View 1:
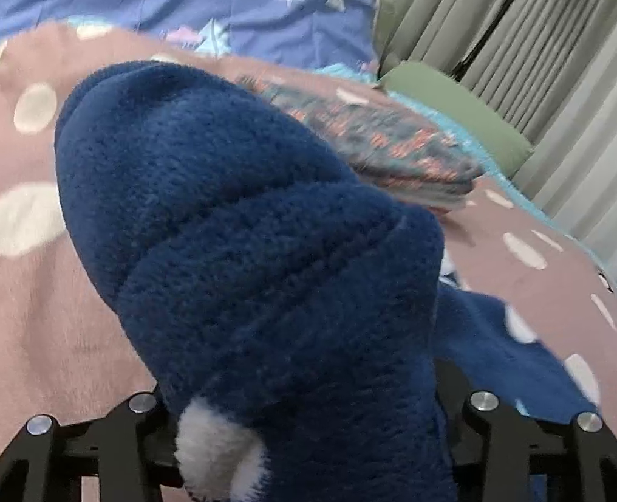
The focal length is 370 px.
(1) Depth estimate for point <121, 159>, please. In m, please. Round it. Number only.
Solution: 0.07
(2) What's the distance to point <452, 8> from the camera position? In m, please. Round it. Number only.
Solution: 1.14
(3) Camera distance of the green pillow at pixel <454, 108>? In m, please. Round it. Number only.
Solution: 1.03
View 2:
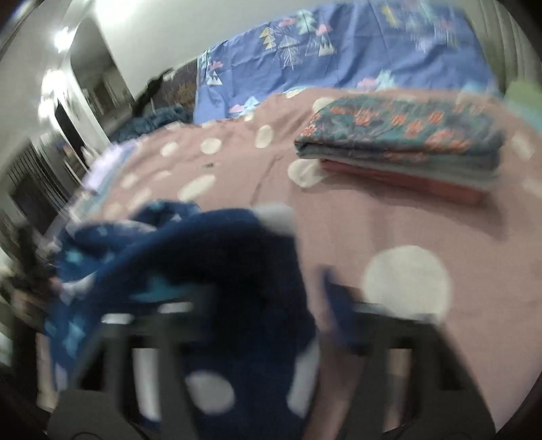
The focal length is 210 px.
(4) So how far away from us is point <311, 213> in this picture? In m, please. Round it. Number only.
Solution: 0.20
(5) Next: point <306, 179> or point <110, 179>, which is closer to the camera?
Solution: point <306, 179>
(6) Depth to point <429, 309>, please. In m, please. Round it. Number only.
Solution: 0.10
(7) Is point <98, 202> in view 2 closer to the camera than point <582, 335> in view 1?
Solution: No.
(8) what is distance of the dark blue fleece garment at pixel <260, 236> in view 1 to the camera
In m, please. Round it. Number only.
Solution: 0.06
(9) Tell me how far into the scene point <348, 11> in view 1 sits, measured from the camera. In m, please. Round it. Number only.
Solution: 1.02
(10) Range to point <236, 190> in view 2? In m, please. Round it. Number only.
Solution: 0.29
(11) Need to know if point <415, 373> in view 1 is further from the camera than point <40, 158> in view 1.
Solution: No.
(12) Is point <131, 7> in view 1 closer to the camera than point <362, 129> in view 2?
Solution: No.
